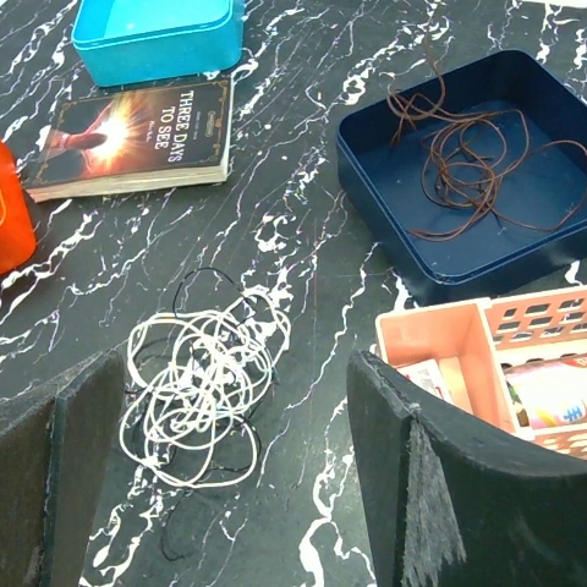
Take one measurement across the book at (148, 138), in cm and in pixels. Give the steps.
Real size: about 21.1 cm
Opposite edges: (41, 150), (230, 129)
Size in pixels = sqrt((230 - 41)^2 + (150 - 129)^2) = 190 px
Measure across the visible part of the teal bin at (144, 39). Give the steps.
Real size: about 18.7 cm
Opposite edges: (72, 43), (241, 43)
Size in pixels = 241 - 72 = 169 px
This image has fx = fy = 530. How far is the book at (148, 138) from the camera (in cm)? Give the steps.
Distance from the camera = focal length * real size / size in pixels = 530 * 21.1 / 190 = 58.9 cm
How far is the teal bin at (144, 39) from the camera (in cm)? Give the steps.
Distance from the camera = focal length * real size / size in pixels = 530 * 18.7 / 169 = 58.6 cm
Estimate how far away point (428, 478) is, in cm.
8.2
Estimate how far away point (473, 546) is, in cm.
6.5
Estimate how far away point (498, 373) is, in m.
0.296
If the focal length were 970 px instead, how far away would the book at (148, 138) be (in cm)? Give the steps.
Distance from the camera = focal length * real size / size in pixels = 970 * 21.1 / 190 = 107.7 cm
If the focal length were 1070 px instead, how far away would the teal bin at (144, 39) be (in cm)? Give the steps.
Distance from the camera = focal length * real size / size in pixels = 1070 * 18.7 / 169 = 118.4 cm
